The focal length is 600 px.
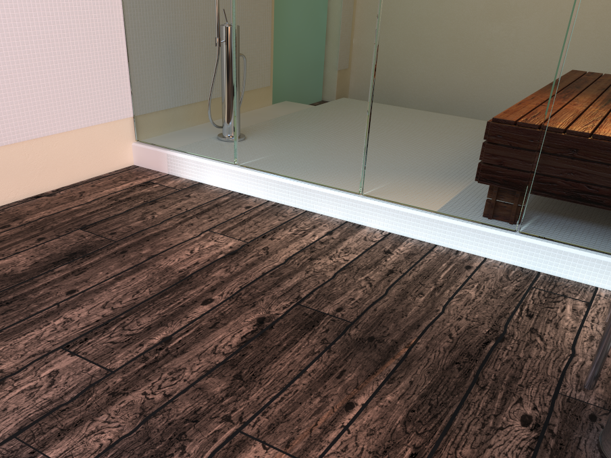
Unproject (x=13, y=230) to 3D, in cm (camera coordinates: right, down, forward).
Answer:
(-118, 1, 246)

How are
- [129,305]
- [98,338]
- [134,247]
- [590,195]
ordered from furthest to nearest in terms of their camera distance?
[134,247] → [590,195] → [129,305] → [98,338]

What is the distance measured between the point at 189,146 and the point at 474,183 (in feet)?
4.80

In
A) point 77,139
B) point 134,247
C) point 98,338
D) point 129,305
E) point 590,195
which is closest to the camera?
point 98,338

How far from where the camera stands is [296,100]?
2632mm

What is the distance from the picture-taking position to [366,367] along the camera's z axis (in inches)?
67.3

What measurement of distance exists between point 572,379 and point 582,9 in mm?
1180

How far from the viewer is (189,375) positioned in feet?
5.40

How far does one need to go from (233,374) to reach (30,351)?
590 mm

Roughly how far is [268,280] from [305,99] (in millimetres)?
880

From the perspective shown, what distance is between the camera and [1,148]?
103 inches

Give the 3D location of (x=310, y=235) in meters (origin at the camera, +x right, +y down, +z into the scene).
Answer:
(0.02, 0.03, 2.53)

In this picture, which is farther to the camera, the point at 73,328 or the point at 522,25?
the point at 522,25

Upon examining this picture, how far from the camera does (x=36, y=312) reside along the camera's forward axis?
1902 mm

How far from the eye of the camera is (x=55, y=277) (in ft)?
6.93

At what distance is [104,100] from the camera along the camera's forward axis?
3014 mm

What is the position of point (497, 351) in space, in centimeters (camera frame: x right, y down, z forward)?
(59, 37, 181)

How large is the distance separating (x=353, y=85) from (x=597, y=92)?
92 cm

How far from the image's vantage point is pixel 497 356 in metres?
1.78

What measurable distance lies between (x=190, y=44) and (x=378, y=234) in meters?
1.25

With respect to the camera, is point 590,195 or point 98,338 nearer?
point 98,338

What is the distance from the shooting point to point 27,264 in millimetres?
2190
